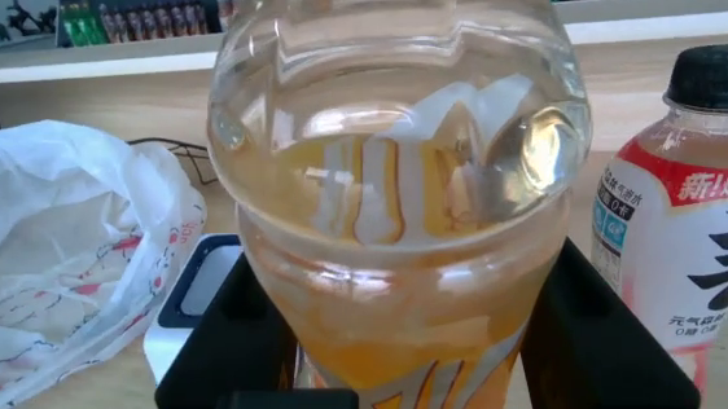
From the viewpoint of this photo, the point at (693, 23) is 33.9cm away.
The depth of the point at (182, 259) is 40.3cm.
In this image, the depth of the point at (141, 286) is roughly 37.9cm.
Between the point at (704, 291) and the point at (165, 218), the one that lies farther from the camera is the point at (165, 218).
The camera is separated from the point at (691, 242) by 15.0cm.
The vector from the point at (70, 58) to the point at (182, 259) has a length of 38.2cm.
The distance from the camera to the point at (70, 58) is 58.2cm.
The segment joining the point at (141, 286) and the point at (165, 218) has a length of 7.0cm.
